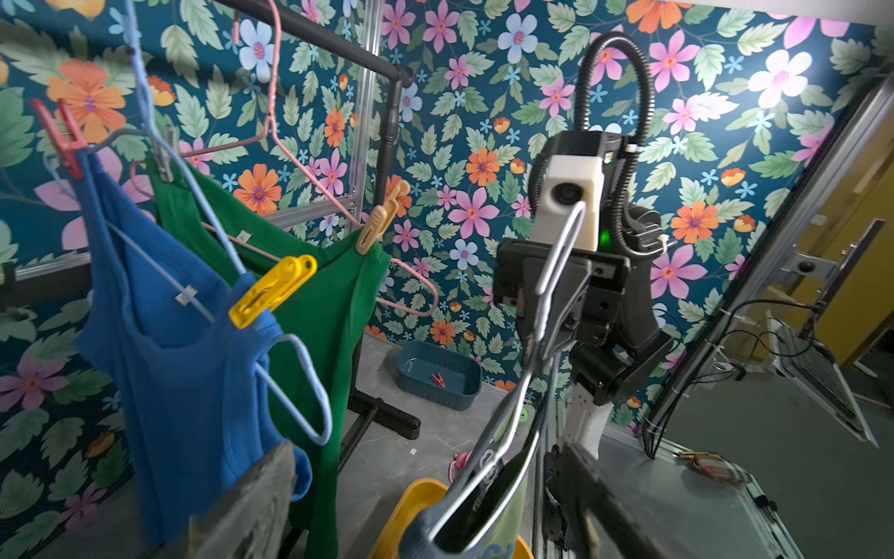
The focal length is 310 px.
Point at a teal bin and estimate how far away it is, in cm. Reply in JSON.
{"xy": [423, 359], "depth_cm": 102.2}
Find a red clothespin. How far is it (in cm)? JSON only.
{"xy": [66, 146], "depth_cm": 25.6}
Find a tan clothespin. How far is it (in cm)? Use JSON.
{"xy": [383, 214], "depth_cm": 27.6}
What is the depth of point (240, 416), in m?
0.222
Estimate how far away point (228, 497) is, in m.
0.063
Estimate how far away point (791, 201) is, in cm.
66.4
